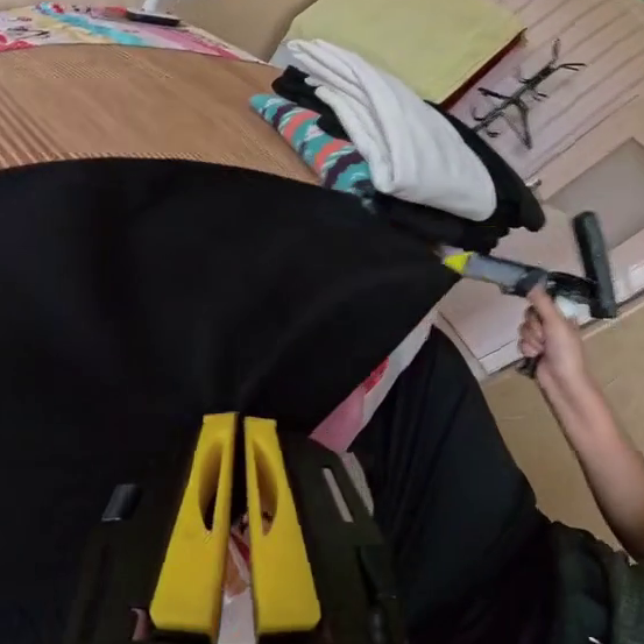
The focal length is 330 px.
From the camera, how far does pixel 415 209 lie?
0.583 m

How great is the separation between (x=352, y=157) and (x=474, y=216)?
27.3 centimetres

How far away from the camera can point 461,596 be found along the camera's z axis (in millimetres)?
282

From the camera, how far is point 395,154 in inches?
19.05

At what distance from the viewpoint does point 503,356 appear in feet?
8.332

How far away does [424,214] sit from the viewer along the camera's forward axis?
0.602 meters

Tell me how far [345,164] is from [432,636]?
67.2 centimetres

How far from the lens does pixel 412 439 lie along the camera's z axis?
1.383 feet

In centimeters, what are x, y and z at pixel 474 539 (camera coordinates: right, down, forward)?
(19.9, 23.8, 32.2)

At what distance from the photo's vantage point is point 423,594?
12.09 inches

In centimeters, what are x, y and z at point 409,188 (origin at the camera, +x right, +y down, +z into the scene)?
(13.9, -21.0, 50.6)

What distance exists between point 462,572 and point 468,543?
0.036m

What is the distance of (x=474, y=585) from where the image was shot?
28.5 cm

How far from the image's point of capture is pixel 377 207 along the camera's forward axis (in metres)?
0.550

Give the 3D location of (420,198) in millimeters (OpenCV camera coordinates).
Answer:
(165, -206, 535)
